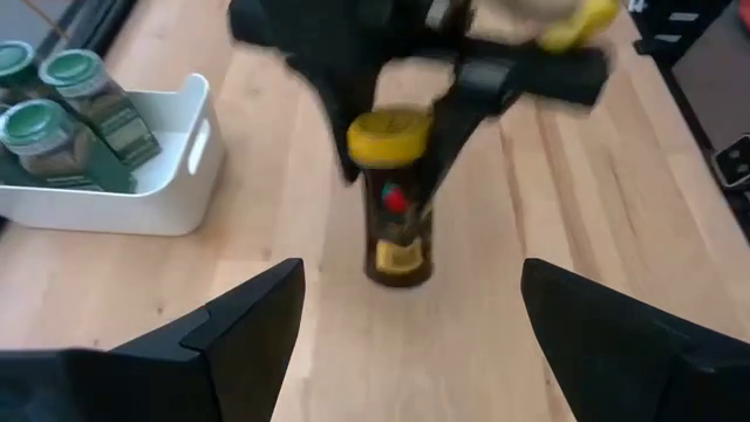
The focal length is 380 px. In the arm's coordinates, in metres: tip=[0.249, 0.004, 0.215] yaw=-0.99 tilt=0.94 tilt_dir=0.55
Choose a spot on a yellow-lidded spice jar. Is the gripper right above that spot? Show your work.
Yellow-lidded spice jar: pixel (394, 205)
Spot straight below the gripper: (381, 398)
Offset right in the picture ≈ 0.002 m
Offset up in the picture ≈ 0.075 m
Picture right, in the arm's axes = (cos(yaw), sin(yaw)) = (cos(-0.99), sin(-0.99)) = (0.549, -0.836)
Picture up, in the arm's axes = (-sin(yaw), cos(yaw)) = (0.836, 0.549)
Move = offset right × picture right + offset up × picture up = 0.002 × (0.549, -0.836) + 0.075 × (0.836, 0.549) = (0.064, 0.040) m
Goal = tip + move = (0.249, 0.004) + (0.064, 0.040) = (0.313, 0.044) m
Length of the move = √(0.064² + 0.040²) = 0.075 m
Lined up (within 0.02 m)? 0.075 ≥ 0.02, so no
